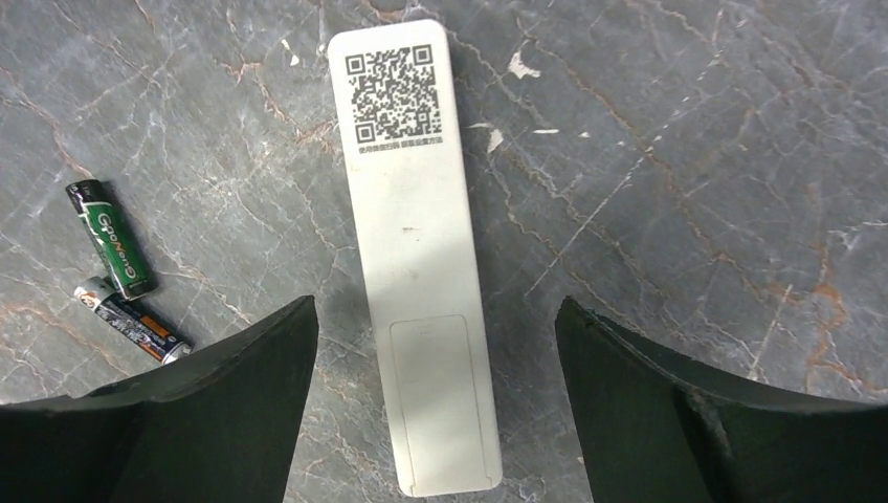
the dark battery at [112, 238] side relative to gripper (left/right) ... left
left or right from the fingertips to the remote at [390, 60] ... left
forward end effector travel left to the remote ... 1.7 inches
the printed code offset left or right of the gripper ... 0.5 inches left
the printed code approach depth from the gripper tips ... 1.3 inches
